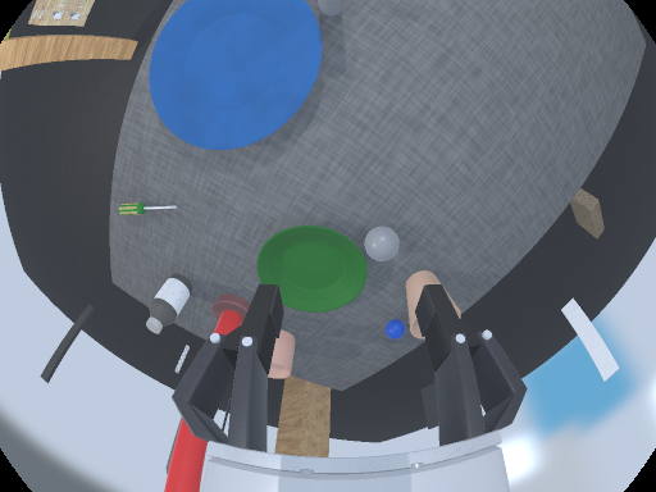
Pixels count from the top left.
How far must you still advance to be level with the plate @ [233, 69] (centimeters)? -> 21.4 cm
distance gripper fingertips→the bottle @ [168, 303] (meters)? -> 0.375 m
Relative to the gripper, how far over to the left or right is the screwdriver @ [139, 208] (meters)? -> 0.331 m to the left
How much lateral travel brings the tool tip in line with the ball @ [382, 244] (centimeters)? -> 5.3 cm to the right
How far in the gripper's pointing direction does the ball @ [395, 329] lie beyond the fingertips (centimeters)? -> 16.9 cm
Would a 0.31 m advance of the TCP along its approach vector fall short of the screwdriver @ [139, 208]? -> Nope
